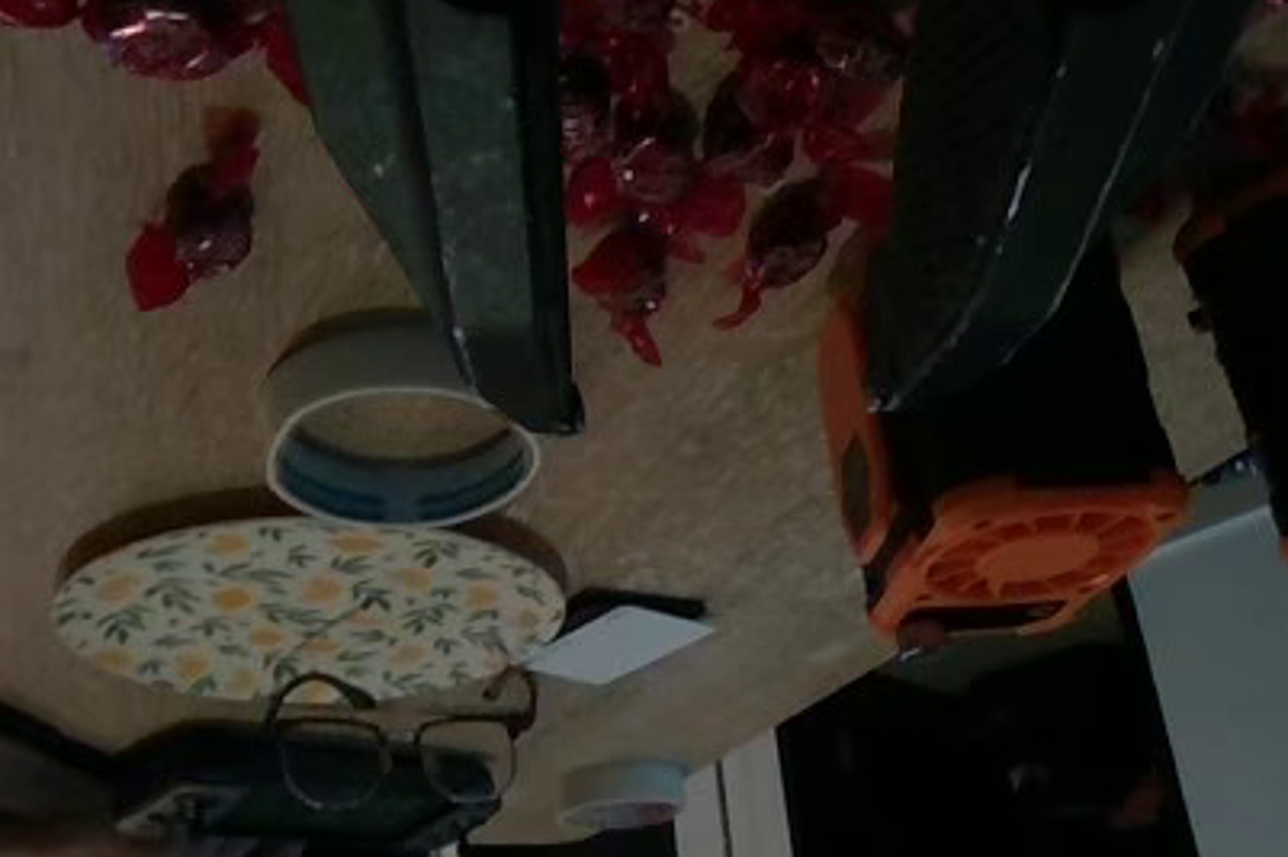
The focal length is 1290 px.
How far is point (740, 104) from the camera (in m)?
0.257
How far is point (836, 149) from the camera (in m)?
0.275
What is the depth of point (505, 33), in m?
0.067
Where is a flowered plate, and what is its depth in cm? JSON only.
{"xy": [236, 608], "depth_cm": 48.6}
